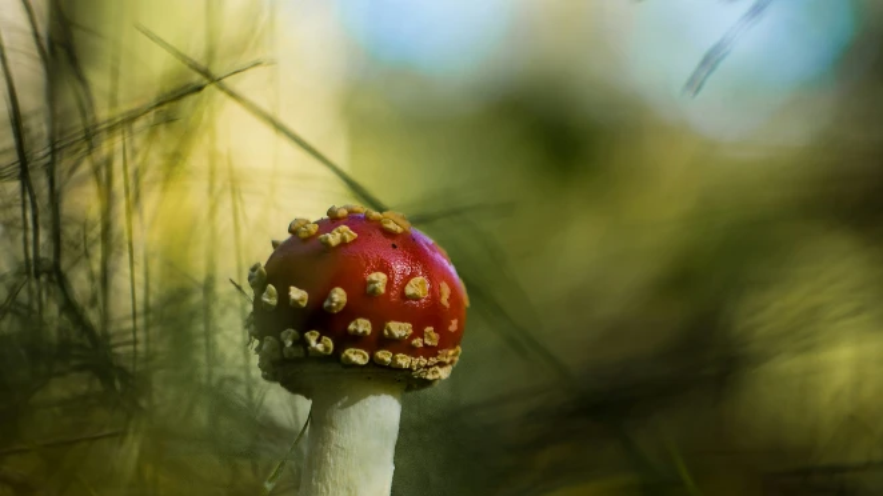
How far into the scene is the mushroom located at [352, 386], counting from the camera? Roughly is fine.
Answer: Somewhere near 11in.
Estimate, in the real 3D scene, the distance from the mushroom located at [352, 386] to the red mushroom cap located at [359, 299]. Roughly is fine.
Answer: That's roughly 1in.
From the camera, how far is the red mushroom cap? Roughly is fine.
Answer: I'd estimate 10in.
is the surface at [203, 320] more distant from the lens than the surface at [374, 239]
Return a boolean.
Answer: true
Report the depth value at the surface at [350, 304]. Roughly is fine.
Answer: 10in from the camera.
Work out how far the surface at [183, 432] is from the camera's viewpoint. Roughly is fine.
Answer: Somewhere near 13in.
